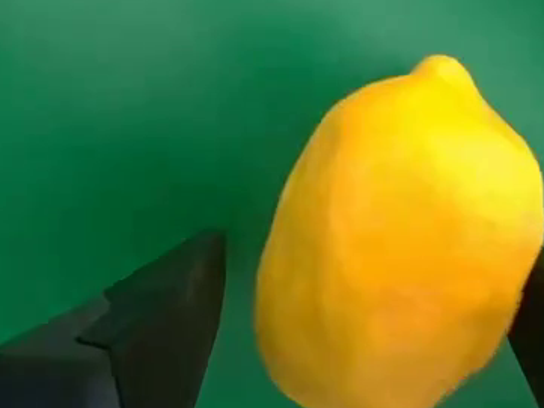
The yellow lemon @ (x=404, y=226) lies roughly 3.5cm from the fingertips.
